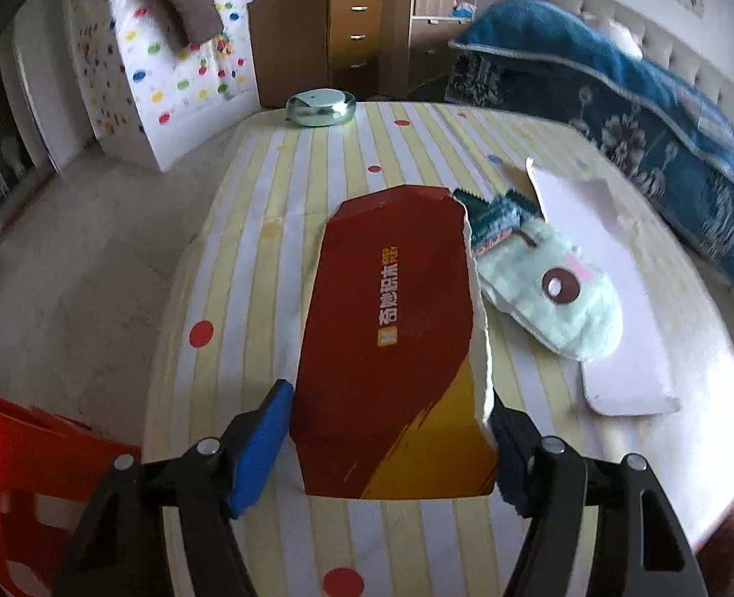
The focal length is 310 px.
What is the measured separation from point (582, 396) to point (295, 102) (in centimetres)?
31.7

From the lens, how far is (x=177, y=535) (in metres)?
0.084

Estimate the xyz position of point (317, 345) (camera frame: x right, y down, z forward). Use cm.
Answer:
(-2.0, 1.8, 12.2)

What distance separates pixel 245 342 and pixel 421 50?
1.653m

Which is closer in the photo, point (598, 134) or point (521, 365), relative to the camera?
point (521, 365)

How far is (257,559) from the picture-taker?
82mm

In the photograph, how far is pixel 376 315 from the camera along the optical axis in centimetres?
11.9

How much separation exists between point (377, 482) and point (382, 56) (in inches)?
62.87

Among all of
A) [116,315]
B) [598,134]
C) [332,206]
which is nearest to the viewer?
[332,206]

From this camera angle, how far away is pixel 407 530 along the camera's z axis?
0.091m

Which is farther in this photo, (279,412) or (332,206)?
(332,206)

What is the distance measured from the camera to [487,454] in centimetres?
7.6

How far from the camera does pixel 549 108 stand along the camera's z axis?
1.281ft

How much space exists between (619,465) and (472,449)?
1.80 inches

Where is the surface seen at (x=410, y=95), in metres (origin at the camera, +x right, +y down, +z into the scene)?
(0.204, -1.001, 1.296)

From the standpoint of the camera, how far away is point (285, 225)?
0.179 metres

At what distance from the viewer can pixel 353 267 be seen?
144mm

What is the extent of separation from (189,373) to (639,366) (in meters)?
0.236

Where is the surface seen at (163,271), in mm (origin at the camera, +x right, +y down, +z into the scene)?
(-552, -78, 716)

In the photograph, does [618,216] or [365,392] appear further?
[618,216]

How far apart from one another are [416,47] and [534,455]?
1.634m

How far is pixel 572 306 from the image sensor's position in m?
0.133

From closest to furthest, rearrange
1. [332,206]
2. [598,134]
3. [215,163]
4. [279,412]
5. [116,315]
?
[279,412] < [332,206] < [598,134] < [116,315] < [215,163]
